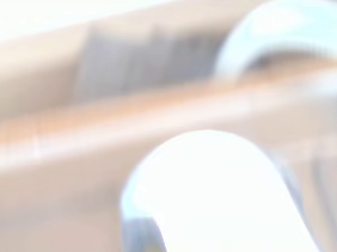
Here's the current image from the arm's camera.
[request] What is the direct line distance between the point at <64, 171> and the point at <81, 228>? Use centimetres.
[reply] That's roughly 2.2 cm.
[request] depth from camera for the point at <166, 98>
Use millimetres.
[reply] It's roughly 274 mm from the lens.
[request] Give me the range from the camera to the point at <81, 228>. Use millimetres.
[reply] Approximately 253 mm.
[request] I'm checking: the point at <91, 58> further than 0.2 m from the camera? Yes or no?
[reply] yes
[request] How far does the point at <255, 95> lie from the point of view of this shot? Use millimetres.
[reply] Estimated at 273 mm.
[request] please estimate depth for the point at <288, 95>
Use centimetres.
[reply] About 27.3 cm from the camera.
